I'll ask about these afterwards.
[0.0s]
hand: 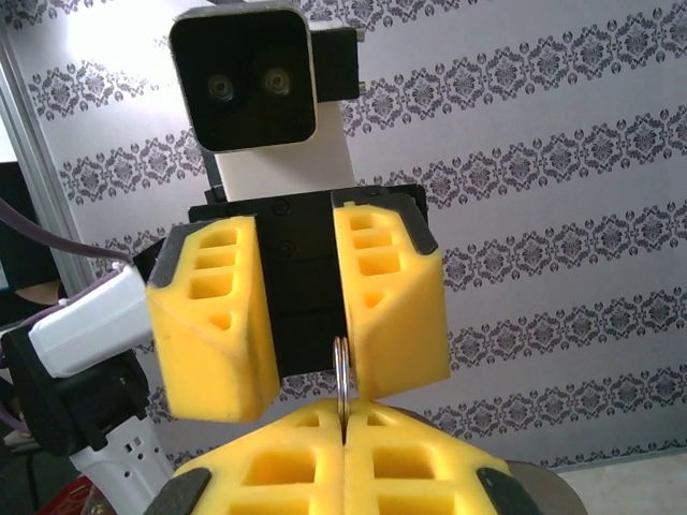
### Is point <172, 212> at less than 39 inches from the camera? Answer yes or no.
yes

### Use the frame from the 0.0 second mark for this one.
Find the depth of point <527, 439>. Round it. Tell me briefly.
Roughly 28 inches from the viewpoint.

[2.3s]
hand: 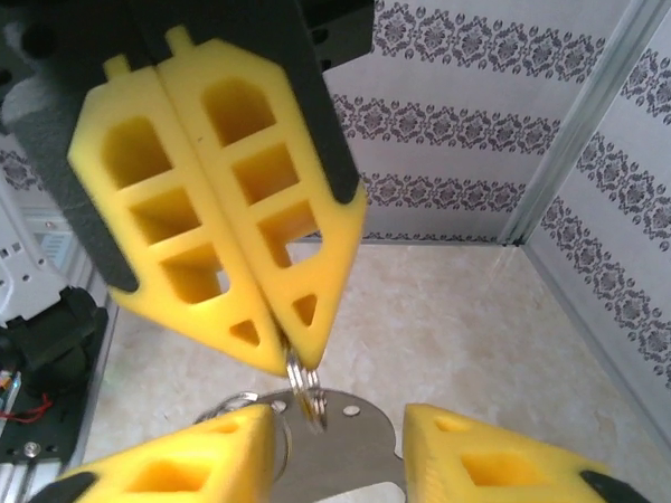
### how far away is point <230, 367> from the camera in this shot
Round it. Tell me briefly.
About 22 inches.

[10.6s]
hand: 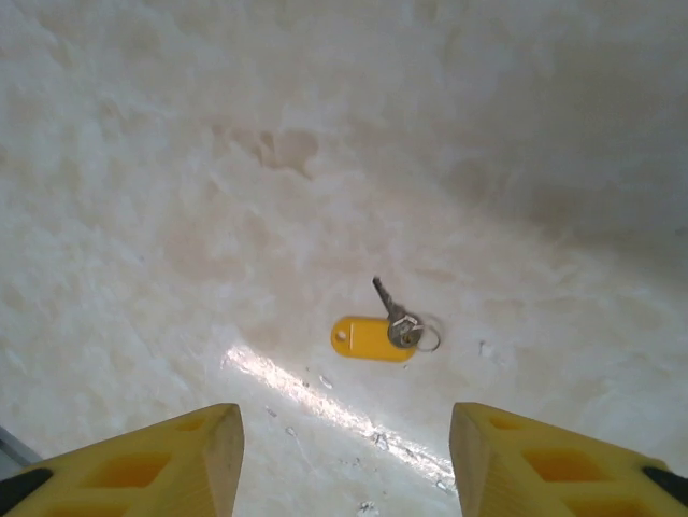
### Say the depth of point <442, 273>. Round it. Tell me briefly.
Maybe 9 inches.

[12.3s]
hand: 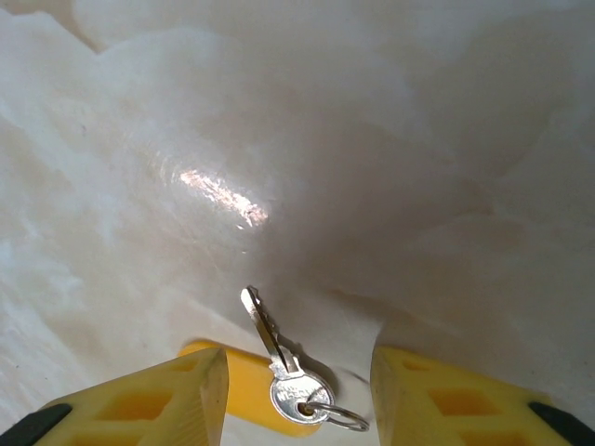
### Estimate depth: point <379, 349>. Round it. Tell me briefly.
Approximately 3 inches.

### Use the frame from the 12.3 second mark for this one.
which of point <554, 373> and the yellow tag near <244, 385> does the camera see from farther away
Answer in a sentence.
The more distant is the yellow tag near <244, 385>.

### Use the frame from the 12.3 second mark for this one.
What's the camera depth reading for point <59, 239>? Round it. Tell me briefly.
Maybe 5 inches.

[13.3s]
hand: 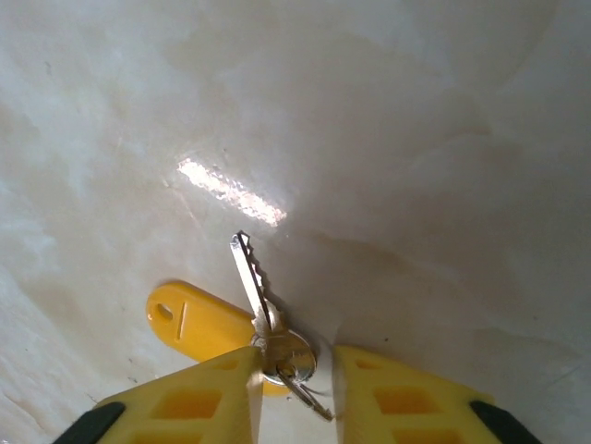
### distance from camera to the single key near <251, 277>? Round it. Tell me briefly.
About 4 inches.

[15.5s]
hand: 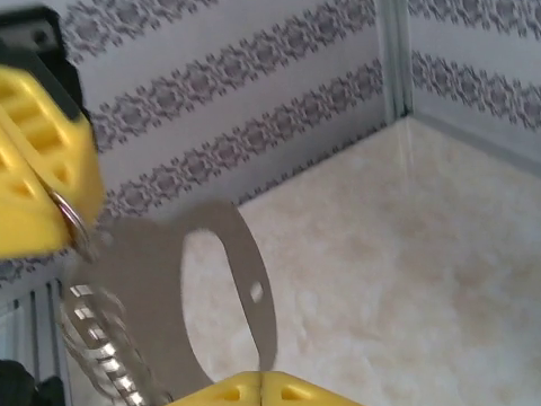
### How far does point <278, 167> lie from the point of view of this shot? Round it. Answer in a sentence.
Point <278, 167> sits about 34 inches away.

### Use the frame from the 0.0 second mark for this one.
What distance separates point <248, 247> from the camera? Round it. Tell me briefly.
5 inches or so.

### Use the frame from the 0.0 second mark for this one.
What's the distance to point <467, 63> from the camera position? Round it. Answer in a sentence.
The camera is 24 inches from point <467, 63>.

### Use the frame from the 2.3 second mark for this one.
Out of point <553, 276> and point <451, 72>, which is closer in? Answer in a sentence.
Point <451, 72> sits closer.

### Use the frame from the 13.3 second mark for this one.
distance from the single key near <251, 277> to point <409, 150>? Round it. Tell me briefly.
~2 inches

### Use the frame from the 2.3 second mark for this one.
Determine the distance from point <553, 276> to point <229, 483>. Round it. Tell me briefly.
approx 34 inches

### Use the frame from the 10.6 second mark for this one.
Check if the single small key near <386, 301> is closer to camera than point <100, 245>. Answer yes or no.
yes

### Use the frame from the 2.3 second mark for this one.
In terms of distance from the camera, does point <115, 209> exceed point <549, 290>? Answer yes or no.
no

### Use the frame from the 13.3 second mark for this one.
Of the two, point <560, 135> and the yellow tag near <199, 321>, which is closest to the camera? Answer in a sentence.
Point <560, 135> is the nearer one.

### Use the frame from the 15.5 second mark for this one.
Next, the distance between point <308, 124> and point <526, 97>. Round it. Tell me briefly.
Around 14 inches.

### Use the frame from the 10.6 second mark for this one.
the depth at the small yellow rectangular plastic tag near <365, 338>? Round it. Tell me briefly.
Close to 9 inches.

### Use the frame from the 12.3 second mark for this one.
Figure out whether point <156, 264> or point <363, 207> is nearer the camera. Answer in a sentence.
Pretty sure it's point <363, 207>.

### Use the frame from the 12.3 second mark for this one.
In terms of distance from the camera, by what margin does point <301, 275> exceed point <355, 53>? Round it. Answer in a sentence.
It's 1 inch farther away.

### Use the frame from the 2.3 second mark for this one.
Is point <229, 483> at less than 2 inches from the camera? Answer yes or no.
no

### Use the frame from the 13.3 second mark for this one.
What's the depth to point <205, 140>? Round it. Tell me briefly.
Maybe 3 inches.

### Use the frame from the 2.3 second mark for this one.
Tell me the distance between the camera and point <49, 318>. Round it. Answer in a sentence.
It's about 16 inches away.

